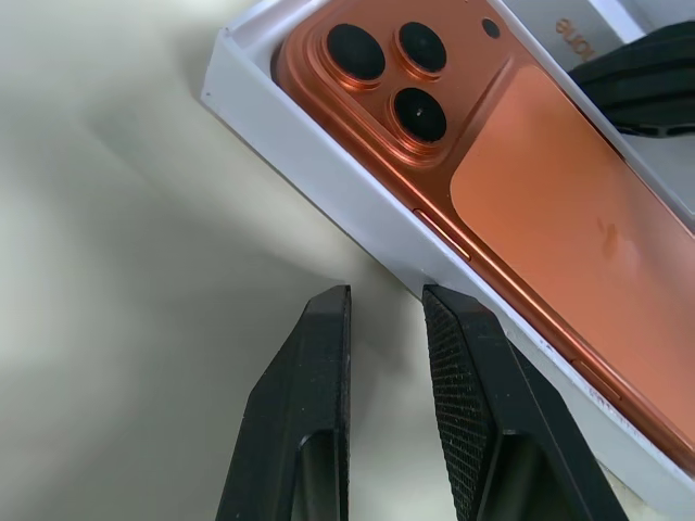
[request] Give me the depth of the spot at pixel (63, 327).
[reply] It's roughly 79 millimetres from the lens.
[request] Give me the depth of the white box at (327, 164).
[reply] It's roughly 92 millimetres from the lens.
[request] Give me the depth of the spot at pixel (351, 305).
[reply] It's roughly 99 millimetres from the lens.
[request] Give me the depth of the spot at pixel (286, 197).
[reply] It's roughly 103 millimetres from the lens.
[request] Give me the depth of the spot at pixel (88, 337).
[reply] It's roughly 80 millimetres from the lens.
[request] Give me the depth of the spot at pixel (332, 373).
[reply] It's roughly 64 millimetres from the lens.
